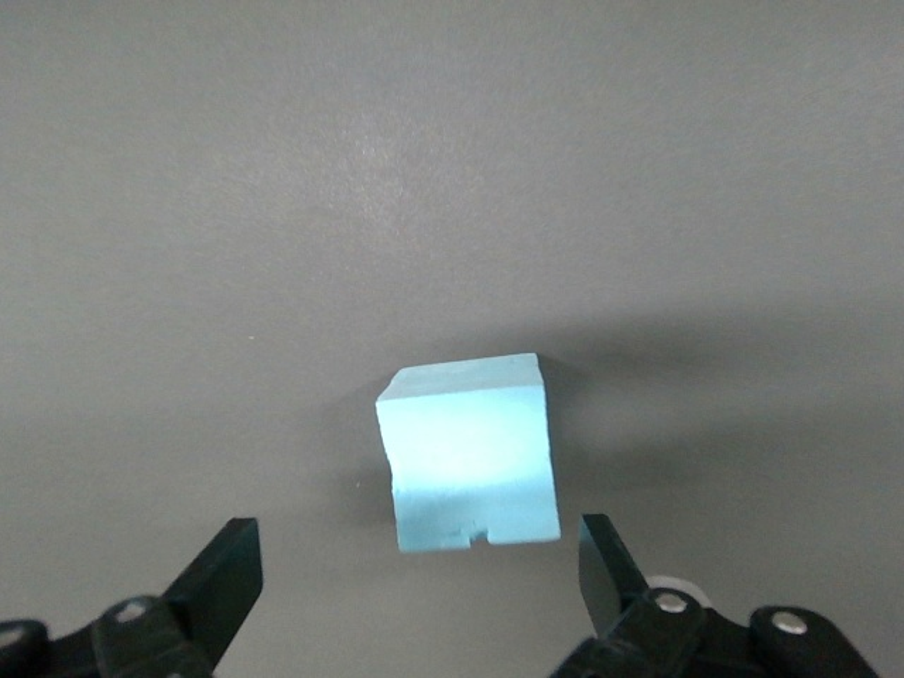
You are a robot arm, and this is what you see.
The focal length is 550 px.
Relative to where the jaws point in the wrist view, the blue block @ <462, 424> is 3 cm up.
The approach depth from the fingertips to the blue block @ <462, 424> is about 3 cm.
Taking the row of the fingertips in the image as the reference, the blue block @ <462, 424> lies above it.
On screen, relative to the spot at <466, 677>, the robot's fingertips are higher.
